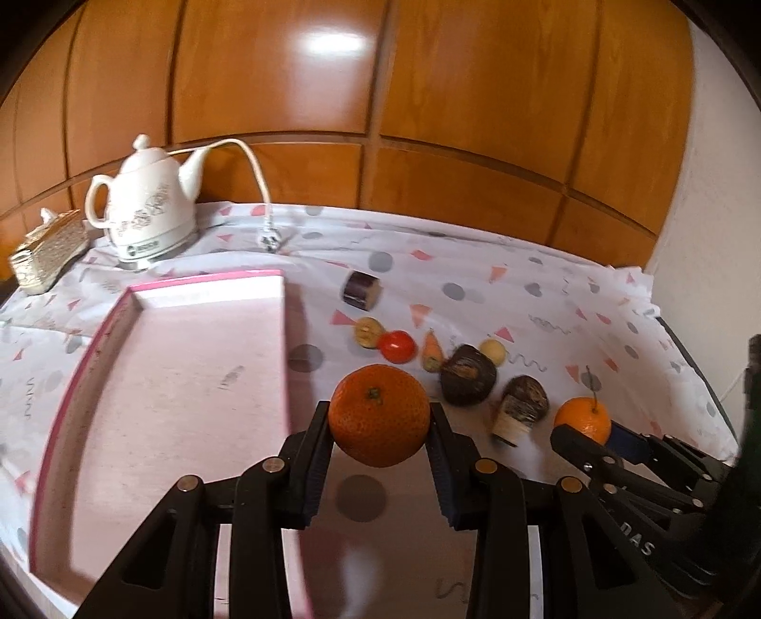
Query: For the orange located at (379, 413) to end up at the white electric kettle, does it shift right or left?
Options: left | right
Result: left
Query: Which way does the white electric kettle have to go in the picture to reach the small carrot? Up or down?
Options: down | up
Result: down
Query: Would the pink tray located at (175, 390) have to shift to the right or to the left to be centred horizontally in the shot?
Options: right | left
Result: right
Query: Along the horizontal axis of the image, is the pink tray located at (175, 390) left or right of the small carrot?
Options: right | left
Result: left
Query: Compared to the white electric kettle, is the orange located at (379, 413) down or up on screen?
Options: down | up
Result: down
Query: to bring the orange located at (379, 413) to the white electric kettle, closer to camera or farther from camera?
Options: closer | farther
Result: farther
